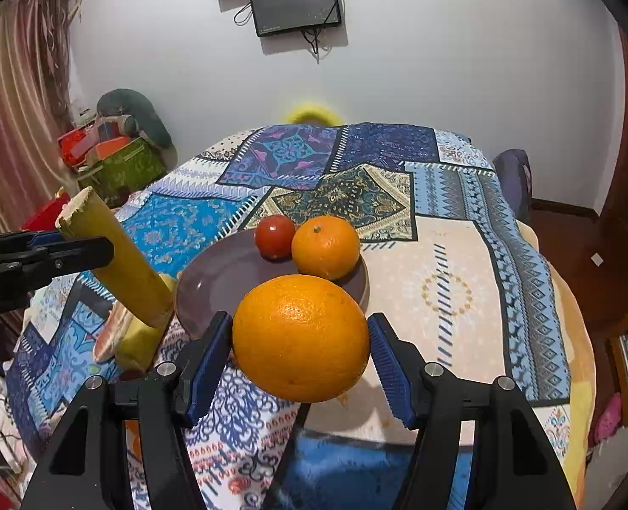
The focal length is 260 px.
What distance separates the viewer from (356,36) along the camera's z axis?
2.861 feet

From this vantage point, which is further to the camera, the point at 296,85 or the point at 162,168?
the point at 162,168

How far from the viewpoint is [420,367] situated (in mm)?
75

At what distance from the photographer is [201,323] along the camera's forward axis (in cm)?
22.0

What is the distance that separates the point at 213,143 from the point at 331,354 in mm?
1558

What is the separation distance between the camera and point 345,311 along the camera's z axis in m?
0.099

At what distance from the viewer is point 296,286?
103 millimetres

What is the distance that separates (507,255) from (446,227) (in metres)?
0.092

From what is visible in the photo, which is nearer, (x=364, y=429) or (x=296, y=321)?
(x=296, y=321)

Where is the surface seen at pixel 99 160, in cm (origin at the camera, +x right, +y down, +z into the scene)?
(-113.8, -51.3, 98.9)

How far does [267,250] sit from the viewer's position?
0.283 m

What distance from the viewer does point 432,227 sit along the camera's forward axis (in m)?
0.314

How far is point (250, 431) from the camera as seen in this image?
155 millimetres

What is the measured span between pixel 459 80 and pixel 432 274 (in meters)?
1.215

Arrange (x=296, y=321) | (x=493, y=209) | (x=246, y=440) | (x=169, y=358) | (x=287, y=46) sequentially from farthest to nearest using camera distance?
(x=287, y=46)
(x=493, y=209)
(x=169, y=358)
(x=246, y=440)
(x=296, y=321)

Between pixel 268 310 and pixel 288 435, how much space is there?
0.400ft

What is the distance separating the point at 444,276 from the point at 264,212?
0.269 meters

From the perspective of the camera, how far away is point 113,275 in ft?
0.429

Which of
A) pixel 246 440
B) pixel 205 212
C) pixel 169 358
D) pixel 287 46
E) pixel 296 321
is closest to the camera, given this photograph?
pixel 296 321

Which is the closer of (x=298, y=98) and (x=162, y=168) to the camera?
(x=298, y=98)

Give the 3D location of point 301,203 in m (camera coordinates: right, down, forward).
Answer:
(-0.020, -0.080, 0.403)

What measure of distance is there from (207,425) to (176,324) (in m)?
0.116

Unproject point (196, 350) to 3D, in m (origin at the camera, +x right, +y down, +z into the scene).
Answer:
(-0.041, 0.034, 0.081)
